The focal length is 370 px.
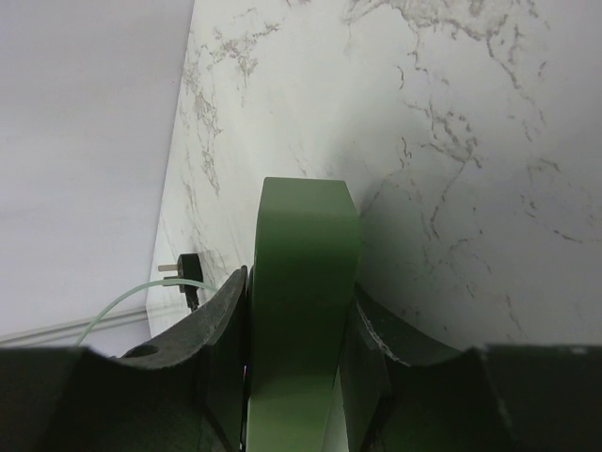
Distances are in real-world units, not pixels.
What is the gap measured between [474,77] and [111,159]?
0.416m

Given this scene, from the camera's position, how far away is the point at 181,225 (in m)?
0.429

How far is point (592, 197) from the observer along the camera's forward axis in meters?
0.074

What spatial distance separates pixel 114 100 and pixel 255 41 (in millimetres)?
211

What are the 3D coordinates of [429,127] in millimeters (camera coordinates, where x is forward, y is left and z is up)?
(107, -38, 29)

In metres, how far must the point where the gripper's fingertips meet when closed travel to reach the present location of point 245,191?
0.104

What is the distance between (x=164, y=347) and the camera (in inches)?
2.94

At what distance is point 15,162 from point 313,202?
0.394 m

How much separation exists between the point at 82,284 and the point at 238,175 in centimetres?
59.8

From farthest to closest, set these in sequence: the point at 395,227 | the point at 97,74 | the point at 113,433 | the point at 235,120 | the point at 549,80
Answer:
the point at 97,74, the point at 235,120, the point at 395,227, the point at 549,80, the point at 113,433

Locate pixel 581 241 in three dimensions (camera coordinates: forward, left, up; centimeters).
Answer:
(7.7, -6.0, -0.3)

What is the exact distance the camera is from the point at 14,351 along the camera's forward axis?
0.034 metres

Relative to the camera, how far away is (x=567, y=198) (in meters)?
0.078

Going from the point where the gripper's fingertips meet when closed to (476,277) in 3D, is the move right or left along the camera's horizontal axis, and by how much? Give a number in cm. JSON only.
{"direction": "right", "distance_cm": 5.0}

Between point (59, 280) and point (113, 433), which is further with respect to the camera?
point (59, 280)

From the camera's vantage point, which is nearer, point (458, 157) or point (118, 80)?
point (458, 157)

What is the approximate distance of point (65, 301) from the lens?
2.415 ft

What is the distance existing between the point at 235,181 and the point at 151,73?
163 millimetres

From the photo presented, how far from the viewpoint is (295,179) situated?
0.131 meters

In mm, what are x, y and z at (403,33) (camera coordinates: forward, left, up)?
(112, -32, 59)

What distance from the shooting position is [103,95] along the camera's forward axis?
33.7 cm

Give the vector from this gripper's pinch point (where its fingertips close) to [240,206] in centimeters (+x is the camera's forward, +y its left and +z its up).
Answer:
(10.1, 3.8, 3.4)

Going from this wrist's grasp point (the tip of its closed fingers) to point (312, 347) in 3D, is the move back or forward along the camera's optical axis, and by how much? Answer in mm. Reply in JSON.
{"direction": "back", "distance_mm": 34}

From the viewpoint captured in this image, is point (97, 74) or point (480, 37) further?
point (97, 74)

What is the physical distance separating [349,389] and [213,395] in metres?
0.043

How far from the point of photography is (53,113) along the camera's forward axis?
0.333 m

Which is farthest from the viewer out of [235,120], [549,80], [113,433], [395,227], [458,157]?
[235,120]
